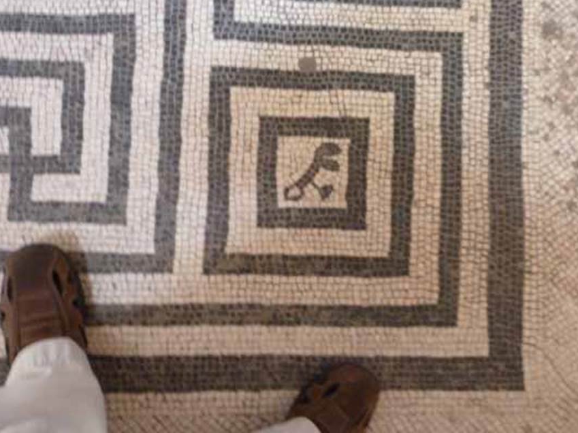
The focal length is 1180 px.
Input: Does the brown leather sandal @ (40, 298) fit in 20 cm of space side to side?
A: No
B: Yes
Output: B
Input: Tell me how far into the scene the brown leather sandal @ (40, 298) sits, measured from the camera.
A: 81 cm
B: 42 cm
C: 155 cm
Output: C
